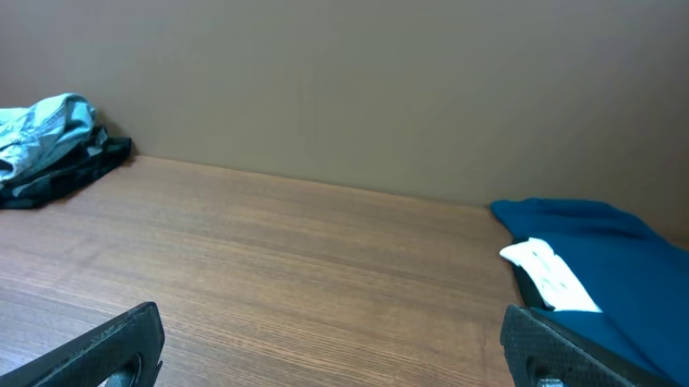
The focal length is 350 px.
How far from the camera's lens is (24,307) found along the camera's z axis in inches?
13.14

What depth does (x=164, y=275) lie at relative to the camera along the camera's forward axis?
391 mm

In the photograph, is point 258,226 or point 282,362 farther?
point 258,226

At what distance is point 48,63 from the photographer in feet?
2.195

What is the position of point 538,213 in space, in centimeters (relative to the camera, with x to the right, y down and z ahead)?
(29.8, 3.0, 54.7)

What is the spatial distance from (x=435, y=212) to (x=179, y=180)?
445mm

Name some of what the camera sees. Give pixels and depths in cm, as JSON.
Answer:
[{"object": "plain wall", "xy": [343, 73], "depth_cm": 56.1}]

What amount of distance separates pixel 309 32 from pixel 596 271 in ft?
1.636

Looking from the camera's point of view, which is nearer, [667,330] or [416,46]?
[667,330]

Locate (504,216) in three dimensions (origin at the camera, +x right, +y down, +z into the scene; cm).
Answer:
(25.0, 3.6, 55.6)

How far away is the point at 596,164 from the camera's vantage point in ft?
1.785

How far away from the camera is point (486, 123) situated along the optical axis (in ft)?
1.807

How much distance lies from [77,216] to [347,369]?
1.439 ft

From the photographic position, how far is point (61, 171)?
55.0cm

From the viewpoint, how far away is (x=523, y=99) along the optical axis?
0.523m

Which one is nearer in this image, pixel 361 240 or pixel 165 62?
pixel 361 240

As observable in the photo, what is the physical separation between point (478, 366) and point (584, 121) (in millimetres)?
407

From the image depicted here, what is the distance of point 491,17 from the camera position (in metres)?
0.484
